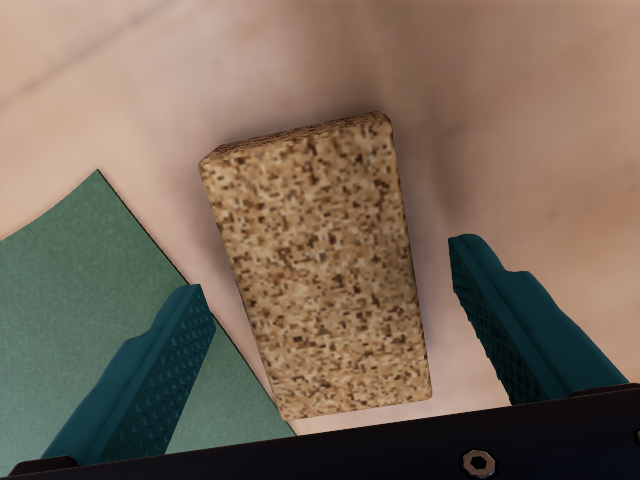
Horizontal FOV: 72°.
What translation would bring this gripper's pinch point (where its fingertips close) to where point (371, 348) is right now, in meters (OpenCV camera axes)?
(0.017, 0.024, 0.009)

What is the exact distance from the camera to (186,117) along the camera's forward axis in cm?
15.9

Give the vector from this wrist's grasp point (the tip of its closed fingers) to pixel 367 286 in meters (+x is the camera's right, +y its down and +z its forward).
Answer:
(0.014, 0.000, -0.001)

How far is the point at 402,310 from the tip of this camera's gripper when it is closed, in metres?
0.029

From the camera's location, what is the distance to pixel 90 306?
0.623 feet

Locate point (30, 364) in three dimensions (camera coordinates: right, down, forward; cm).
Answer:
(-13.5, 5.8, 20.3)

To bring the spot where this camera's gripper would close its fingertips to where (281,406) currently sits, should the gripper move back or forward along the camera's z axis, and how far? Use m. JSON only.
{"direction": "forward", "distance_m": 0.021}

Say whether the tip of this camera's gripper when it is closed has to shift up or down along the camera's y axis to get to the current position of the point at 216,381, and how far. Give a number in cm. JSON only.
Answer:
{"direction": "down", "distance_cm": 5.0}

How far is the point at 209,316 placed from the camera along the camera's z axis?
0.503 feet

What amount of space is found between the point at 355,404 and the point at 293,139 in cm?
10.5

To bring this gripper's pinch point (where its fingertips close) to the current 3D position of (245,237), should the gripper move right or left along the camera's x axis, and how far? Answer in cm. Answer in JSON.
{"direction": "left", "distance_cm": 2.7}

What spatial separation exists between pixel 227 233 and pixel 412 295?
6.7 cm

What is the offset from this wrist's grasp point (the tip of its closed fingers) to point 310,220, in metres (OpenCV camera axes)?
(-0.005, -0.022, -0.010)

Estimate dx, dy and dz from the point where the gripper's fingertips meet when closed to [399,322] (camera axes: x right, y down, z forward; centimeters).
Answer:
(2.6, 1.4, 0.5)

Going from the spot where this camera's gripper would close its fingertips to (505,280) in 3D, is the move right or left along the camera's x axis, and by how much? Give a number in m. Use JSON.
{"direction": "right", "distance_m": 0.045}

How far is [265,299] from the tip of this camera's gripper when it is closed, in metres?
0.022

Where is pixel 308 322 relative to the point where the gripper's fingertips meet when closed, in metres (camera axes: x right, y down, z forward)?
(-0.006, 0.014, 0.006)

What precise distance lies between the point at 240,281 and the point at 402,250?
0.185ft

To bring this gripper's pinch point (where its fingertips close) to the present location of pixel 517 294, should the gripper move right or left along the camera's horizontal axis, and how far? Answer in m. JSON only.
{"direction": "right", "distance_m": 0.045}

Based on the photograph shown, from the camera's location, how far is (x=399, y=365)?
0.164 m
